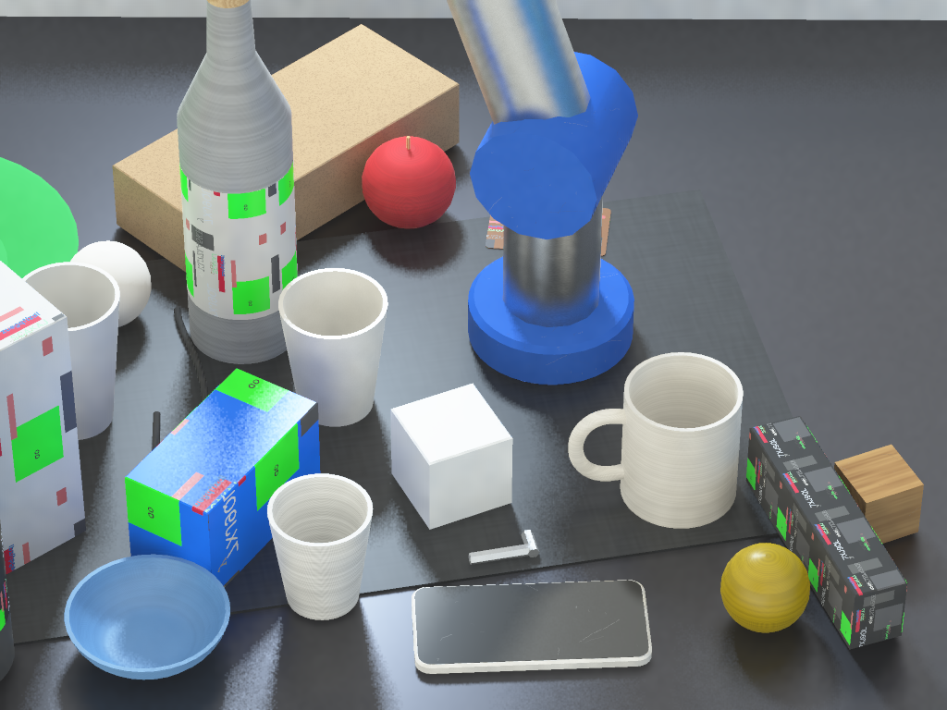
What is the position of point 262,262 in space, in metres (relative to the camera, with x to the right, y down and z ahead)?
(-0.142, -0.063, 2.511)

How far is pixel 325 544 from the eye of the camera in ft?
7.629

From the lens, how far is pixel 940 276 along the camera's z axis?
2.643m

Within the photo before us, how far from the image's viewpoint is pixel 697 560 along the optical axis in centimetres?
242.6

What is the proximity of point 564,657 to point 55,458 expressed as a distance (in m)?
0.349

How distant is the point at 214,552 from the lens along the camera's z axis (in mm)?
2370

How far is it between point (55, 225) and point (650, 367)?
0.475 m

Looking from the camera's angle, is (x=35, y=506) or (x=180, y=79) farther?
(x=180, y=79)

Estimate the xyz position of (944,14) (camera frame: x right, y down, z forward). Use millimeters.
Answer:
(362, -262, 2871)

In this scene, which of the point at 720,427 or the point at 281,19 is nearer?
the point at 720,427

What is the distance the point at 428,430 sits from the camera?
242.8 cm

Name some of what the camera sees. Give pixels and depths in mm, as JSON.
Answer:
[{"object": "phone", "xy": [530, 627], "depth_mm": 2368}, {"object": "cube", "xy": [451, 456], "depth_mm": 2409}]

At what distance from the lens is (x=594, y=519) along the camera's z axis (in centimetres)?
245.2

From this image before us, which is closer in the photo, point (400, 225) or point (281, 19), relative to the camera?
point (400, 225)

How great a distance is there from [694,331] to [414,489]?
0.865 ft

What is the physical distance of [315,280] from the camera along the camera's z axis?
8.223 ft

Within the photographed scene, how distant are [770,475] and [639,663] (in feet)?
0.545

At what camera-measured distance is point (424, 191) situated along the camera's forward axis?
8.654ft
